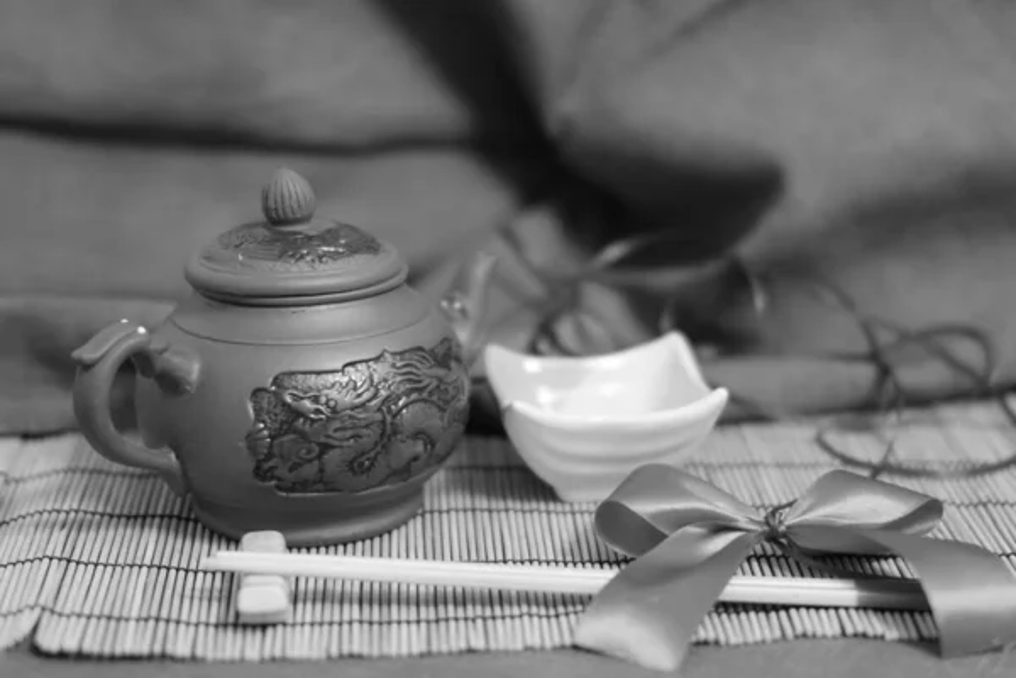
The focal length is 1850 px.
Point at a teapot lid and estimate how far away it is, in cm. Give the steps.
Location: (293, 255)
Opposite edges: (195, 255), (400, 256)
Apparent size = √((400 - 195)² + (256 - 255)²) = 205 px
Physical size ≈ 6.5 cm
Distance = focal length · physical size / apparent size = 1850 · 6.5 / 205 = 58.7 cm
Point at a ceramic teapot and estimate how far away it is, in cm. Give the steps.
Location: (293, 380)
Opposite edges: (80, 417), (476, 346)
Apparent size = √((476 - 80)² + (417 - 346)²) = 402 px
Physical size ≈ 12.7 cm
Distance = focal length · physical size / apparent size = 1850 · 12.7 / 402 = 58.4 cm
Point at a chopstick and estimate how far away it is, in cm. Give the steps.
Location: (563, 577)
Opposite edges: (202, 561), (923, 597)
Apparent size = √((923 - 202)² + (597 - 561)²) = 722 px
Physical size ≈ 22.0 cm
Distance = focal length · physical size / apparent size = 1850 · 22.0 / 722 = 56.4 cm
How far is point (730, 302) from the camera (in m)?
0.764
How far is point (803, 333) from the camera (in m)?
0.760
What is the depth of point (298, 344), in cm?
57.9
